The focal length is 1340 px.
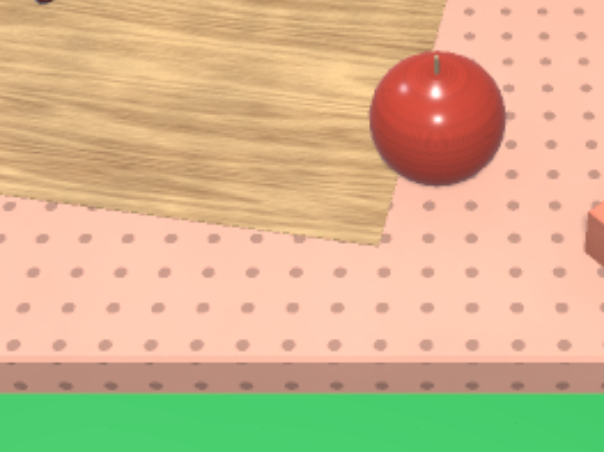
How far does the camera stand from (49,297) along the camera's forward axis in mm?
637

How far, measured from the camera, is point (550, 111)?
687mm

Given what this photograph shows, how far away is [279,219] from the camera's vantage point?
655mm

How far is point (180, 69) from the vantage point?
2.391ft

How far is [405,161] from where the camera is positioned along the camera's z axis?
628 mm
